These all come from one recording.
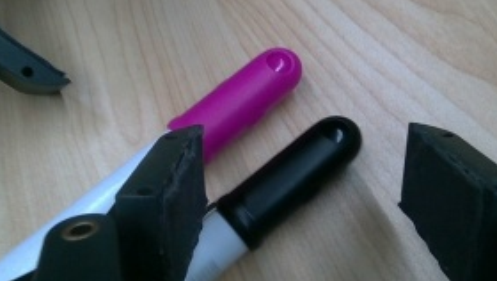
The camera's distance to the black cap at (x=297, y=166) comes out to 0.109 meters.
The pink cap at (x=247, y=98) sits 0.117 meters from the camera.
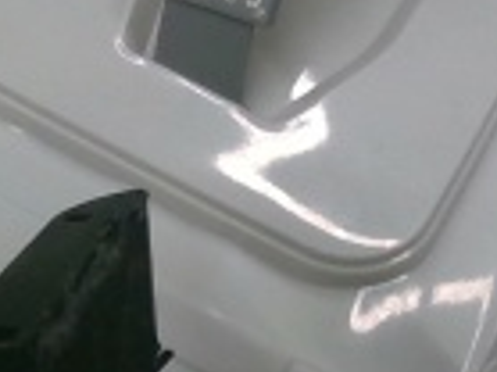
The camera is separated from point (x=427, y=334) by 0.126 meters.
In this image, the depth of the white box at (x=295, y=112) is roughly 0.141 meters.
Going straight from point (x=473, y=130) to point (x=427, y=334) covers 0.040 meters.
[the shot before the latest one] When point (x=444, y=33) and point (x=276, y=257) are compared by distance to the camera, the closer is point (x=276, y=257).
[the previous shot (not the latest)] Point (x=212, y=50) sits 0.145 meters from the camera.
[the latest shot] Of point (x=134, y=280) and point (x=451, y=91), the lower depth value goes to point (x=134, y=280).
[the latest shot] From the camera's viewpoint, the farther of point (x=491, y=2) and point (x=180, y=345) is point (x=491, y=2).
